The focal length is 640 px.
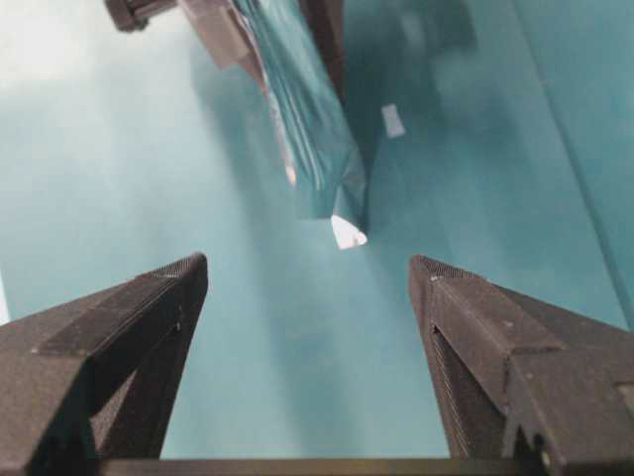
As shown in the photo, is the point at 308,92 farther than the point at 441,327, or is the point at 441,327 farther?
the point at 308,92

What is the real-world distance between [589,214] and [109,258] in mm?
272

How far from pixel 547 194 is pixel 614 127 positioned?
53 mm

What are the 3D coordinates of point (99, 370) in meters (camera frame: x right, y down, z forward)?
(-0.033, 0.019, 0.098)

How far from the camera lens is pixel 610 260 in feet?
1.136

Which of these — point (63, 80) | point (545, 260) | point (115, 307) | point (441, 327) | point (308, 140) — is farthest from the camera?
point (63, 80)

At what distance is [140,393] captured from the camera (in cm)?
12.3

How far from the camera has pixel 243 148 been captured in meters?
0.376

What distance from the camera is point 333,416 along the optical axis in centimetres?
35.2

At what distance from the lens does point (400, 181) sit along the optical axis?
363mm

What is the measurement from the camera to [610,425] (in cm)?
7.7

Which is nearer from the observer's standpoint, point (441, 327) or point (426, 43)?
point (441, 327)

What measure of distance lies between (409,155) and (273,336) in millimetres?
128

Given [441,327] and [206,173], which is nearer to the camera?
[441,327]

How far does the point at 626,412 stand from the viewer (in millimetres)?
78

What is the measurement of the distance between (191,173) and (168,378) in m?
0.256

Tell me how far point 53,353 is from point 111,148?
12.36 inches

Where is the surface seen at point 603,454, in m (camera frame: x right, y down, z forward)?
(0.035, 0.025, 0.078)

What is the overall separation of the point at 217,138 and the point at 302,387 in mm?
151

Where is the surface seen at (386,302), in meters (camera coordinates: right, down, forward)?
(0.041, 0.030, 0.356)

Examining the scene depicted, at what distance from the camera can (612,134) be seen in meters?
0.354

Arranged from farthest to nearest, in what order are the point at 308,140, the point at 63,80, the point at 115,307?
the point at 63,80 → the point at 308,140 → the point at 115,307

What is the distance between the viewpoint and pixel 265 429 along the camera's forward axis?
355 mm
